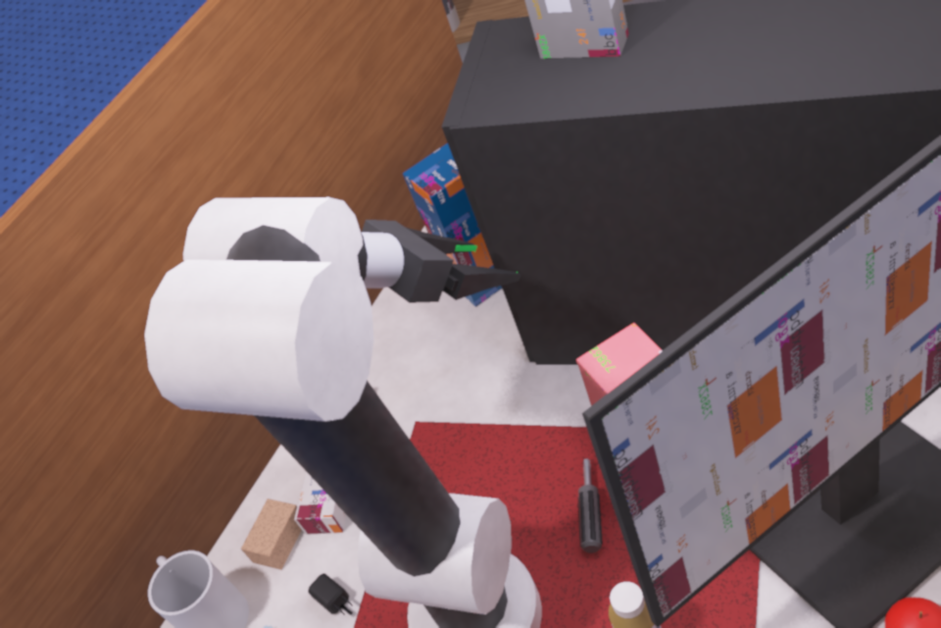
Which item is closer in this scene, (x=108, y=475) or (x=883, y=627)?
(x=883, y=627)

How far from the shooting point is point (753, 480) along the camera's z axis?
0.873 meters

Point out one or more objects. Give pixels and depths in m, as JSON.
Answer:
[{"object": "box", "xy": [272, 535], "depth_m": 1.218}, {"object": "bottle", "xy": [628, 607], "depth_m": 0.971}]

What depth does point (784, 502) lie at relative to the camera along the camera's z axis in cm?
93.2

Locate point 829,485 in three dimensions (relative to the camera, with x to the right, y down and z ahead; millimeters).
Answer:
(352, 167, 1026)

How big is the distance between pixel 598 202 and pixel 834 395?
1.063ft

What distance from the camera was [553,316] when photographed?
48.82 inches

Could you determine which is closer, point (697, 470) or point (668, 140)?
point (697, 470)

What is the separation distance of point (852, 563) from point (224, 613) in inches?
26.14

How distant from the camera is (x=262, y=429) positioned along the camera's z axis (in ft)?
4.841

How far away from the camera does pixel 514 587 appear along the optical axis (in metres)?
1.089

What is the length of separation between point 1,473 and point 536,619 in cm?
58.6

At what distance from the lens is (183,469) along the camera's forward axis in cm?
135.4

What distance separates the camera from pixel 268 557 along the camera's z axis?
120.7cm

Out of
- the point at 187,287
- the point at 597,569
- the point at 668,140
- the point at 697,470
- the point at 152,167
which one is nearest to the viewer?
the point at 187,287

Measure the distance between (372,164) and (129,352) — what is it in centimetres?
51.0

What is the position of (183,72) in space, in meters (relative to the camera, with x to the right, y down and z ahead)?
(-0.336, -0.283, 1.229)

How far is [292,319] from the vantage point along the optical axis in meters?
0.651
